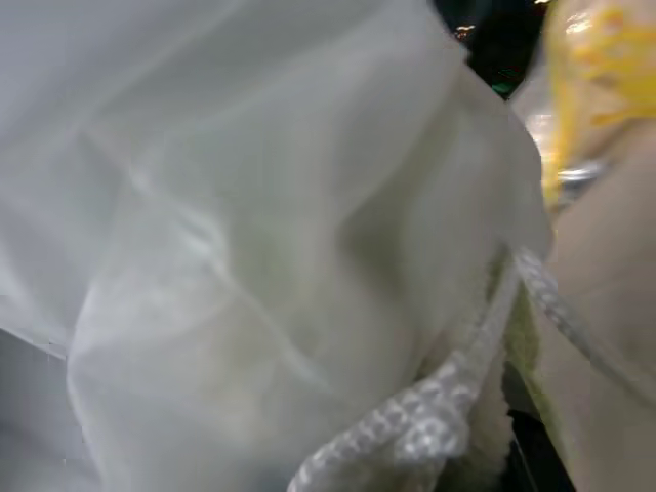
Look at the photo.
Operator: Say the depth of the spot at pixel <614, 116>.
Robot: About 28.0 centimetres
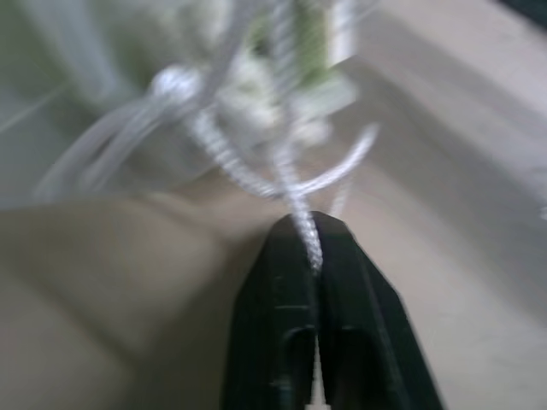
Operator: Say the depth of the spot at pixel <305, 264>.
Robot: About 6.8 centimetres
